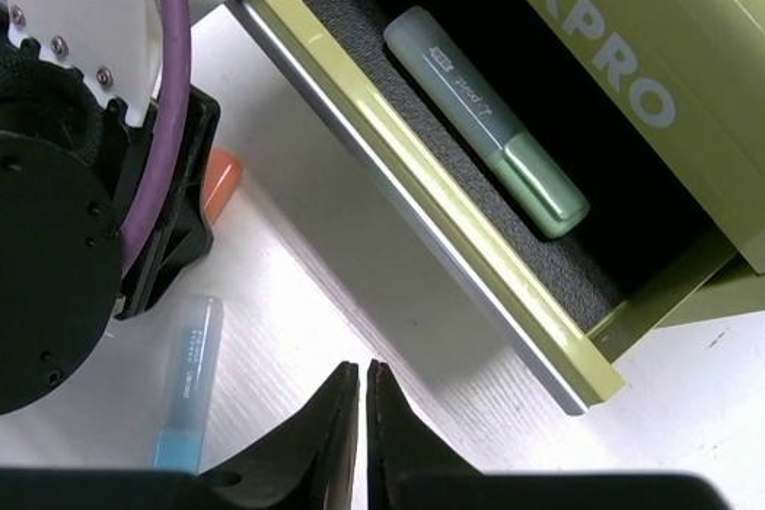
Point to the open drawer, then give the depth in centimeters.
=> column 475, row 244, 19.1 cm
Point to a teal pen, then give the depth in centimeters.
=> column 490, row 123, 24.0 cm
